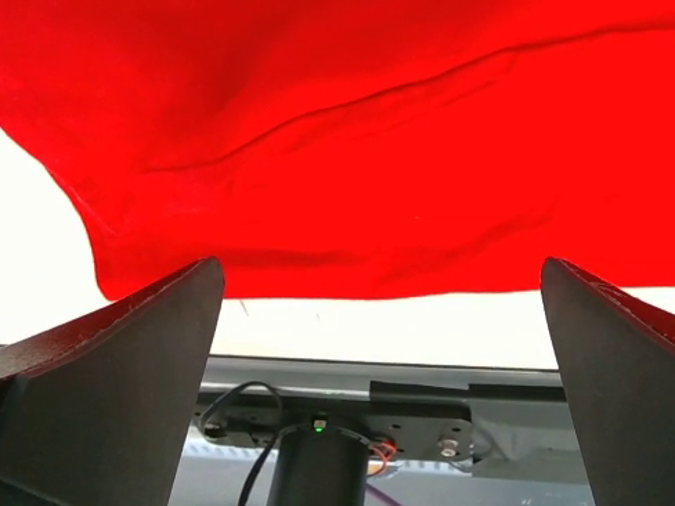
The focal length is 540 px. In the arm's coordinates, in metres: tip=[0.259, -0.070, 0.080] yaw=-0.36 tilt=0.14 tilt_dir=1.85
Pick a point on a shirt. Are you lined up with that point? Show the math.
Shirt: pixel (396, 73)
Spot straight below the gripper: (395, 129)
Error right in the image ≈ 0.001 m
Error up in the image ≈ 0.027 m
Image right, in the arm's axes = (cos(yaw), sin(yaw)) = (cos(-0.36), sin(-0.36)) = (0.936, -0.352)
Image up, in the arm's axes = (-sin(yaw), cos(yaw)) = (0.352, 0.936)
Move = error right × image right + error up × image up = 0.001 × (0.936, -0.352) + 0.027 × (0.352, 0.936) = (0.010, 0.025) m
Target = tip + move = (0.259, -0.070) + (0.010, 0.025) = (0.269, -0.045) m
Length of the move = √(0.010² + 0.025²) = 0.027 m
Lined up (within 0.02 m)? 0.027 ≥ 0.02, so no
